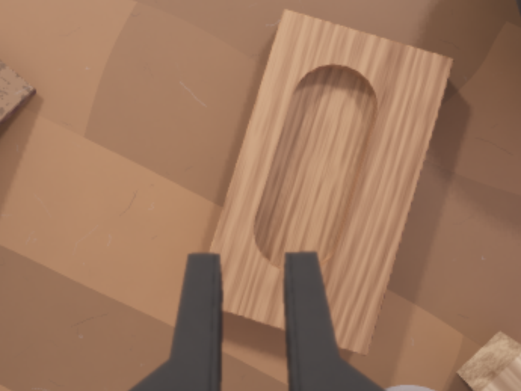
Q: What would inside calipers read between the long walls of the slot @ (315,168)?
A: 3.2 cm
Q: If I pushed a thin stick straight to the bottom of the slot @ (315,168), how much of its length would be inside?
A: 0.9 cm
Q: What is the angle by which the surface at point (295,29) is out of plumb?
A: 90°
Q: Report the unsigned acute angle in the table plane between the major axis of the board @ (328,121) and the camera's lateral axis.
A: 73°
